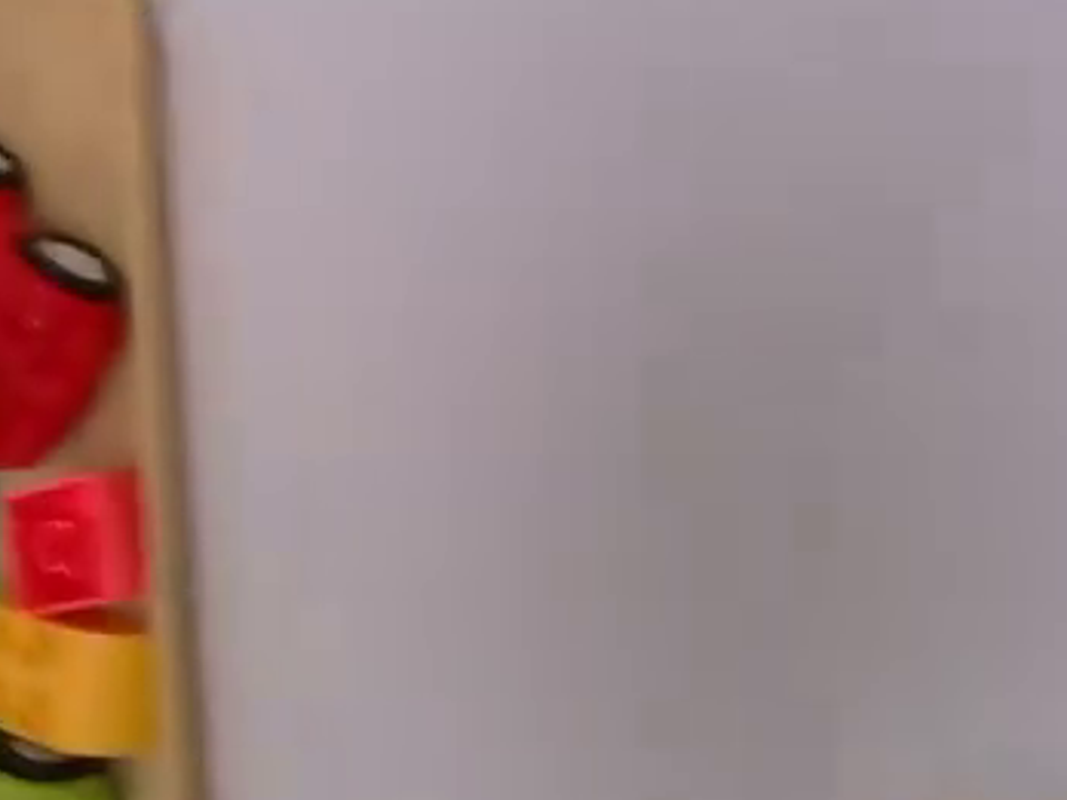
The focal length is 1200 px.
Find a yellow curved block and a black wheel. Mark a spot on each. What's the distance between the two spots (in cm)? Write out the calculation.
Yellow curved block: pixel (68, 685), depth ≈ 29.7 cm
Black wheel: pixel (13, 755), depth ≈ 31.1 cm
Difference in the image plane ≈ 3.0 cm
Depth difference = 31.1 − 29.7 = 1.4 cm
Distance = √(difference in the image plane² + depth difference²) = √(3.0² + 1.4²) = 3.3 cm
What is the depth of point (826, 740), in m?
0.240
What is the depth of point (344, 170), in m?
0.289
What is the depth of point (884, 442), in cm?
23.5
